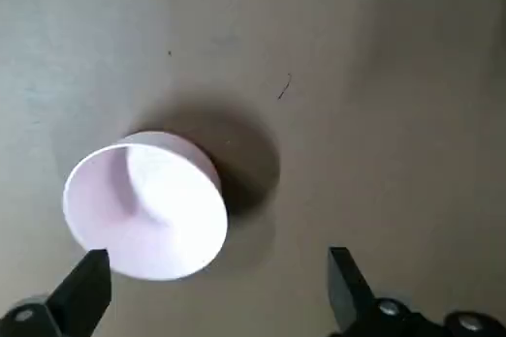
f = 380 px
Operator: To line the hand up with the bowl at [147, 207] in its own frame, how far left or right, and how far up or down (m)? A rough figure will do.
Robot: left 0.07 metres and down 0.04 metres
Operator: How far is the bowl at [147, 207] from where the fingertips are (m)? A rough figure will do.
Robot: around 0.18 metres
